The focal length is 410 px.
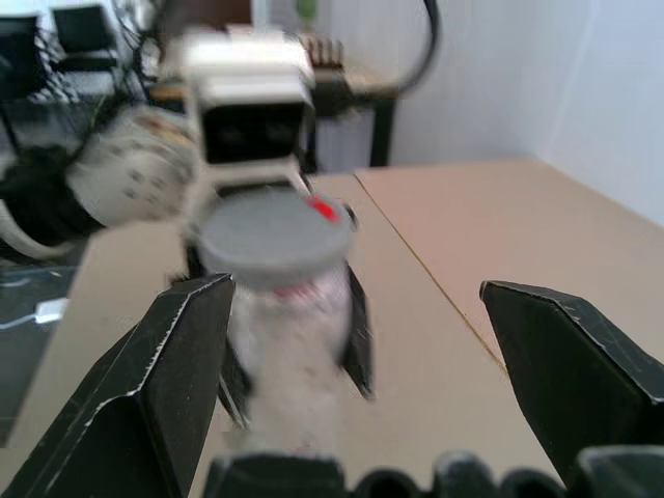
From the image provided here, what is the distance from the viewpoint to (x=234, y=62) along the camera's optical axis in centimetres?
14.0

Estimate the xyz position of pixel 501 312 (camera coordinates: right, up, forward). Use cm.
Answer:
(4.0, -1.5, 9.4)

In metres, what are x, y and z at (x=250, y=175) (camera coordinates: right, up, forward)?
(-0.032, 0.030, 0.170)

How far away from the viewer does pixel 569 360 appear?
0.071m

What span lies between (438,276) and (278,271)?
0.393m

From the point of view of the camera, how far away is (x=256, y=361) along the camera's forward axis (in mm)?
133

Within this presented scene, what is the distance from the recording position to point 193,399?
7.4 centimetres

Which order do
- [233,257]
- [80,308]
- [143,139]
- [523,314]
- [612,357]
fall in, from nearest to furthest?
[612,357], [523,314], [233,257], [143,139], [80,308]

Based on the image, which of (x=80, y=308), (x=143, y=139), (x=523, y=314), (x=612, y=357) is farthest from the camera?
(x=80, y=308)

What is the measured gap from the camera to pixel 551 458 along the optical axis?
76 millimetres

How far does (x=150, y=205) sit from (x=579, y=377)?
0.738ft

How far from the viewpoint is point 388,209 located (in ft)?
2.019

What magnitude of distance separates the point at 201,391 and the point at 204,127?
0.320 ft

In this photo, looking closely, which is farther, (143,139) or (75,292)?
(75,292)

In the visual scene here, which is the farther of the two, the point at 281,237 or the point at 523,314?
the point at 281,237

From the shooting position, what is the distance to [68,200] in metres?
0.232

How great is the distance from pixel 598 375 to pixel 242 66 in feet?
0.439

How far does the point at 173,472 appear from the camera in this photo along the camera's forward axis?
0.065 m

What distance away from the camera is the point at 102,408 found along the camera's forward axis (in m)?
0.056

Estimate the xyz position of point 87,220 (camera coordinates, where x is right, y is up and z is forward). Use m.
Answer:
(-0.141, 0.016, 0.239)

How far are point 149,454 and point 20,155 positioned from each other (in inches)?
9.69

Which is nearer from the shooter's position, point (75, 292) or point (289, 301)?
point (289, 301)
